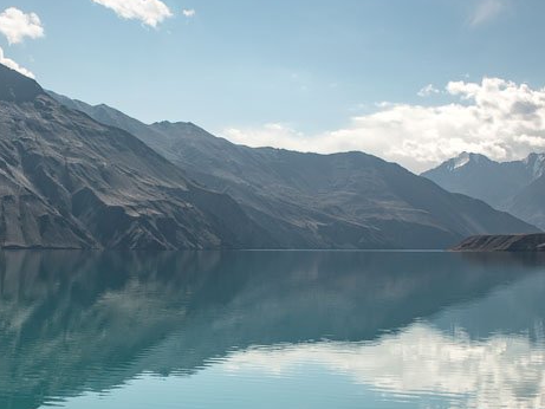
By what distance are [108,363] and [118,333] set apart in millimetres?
17226

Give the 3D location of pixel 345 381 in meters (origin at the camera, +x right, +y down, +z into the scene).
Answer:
(4.83, 12.18, 50.65)

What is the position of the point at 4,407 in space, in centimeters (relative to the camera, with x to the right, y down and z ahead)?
(-1520, 1157, 3921)

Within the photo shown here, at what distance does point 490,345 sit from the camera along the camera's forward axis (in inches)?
2747

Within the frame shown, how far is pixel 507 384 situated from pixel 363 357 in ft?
41.7

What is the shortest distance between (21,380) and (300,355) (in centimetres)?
2386

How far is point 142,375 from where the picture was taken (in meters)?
50.6

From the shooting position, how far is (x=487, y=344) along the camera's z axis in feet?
231

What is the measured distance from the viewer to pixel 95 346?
63309 millimetres

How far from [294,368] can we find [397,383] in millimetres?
8088

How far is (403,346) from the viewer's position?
68232 mm

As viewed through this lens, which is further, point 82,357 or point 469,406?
point 82,357

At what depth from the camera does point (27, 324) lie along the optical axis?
3001 inches

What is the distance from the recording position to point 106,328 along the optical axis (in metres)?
76.5

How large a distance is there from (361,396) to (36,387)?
20.6 meters

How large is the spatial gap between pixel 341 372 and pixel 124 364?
16231mm

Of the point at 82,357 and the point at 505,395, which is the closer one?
the point at 505,395

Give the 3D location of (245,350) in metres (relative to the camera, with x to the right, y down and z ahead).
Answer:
(-2.51, 12.80, 63.19)

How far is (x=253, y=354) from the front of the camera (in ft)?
200

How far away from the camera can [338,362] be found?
58.4 m

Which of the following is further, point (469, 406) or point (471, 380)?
point (471, 380)
